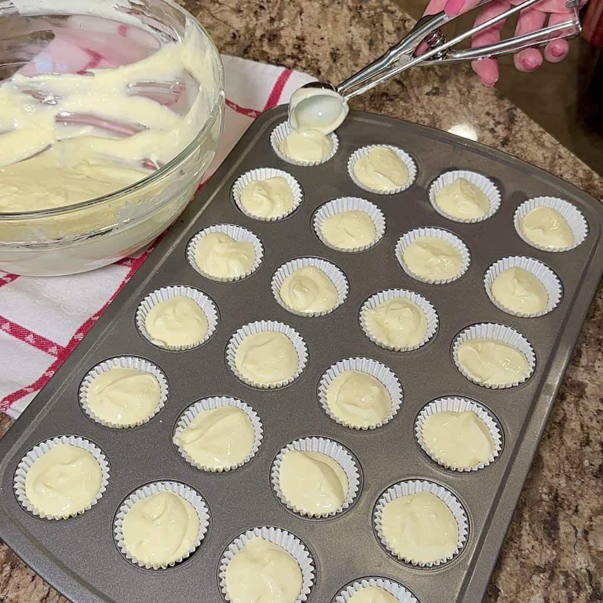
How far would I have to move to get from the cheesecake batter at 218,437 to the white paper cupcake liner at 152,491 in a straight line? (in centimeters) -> 4.3
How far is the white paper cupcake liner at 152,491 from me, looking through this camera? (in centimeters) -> 52.1
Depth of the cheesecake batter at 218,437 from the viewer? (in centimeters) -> 53.3
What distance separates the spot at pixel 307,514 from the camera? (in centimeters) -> 51.8
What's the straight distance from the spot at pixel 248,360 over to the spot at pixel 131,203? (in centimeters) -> 10.6
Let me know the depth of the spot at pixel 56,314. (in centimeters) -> 59.0
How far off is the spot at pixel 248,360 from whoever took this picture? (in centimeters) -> 56.4
